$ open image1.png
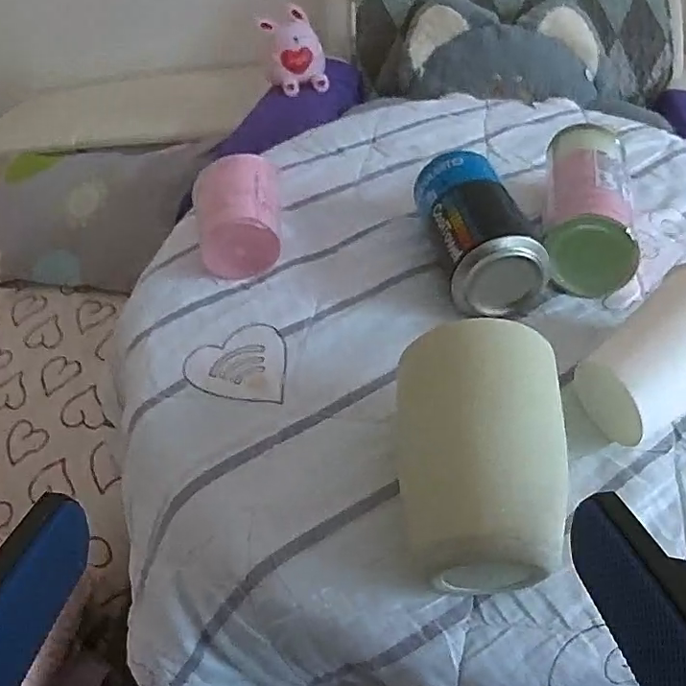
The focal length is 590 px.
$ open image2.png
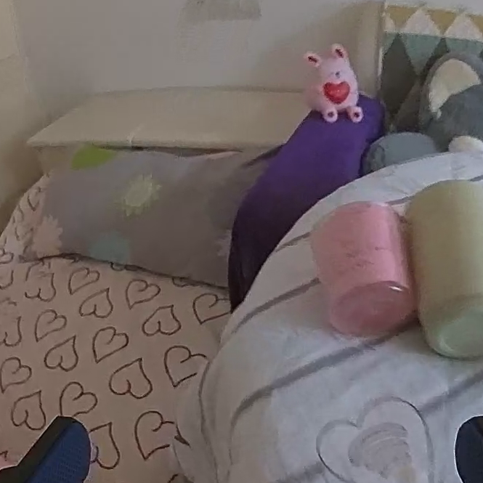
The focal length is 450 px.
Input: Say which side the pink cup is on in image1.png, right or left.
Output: left
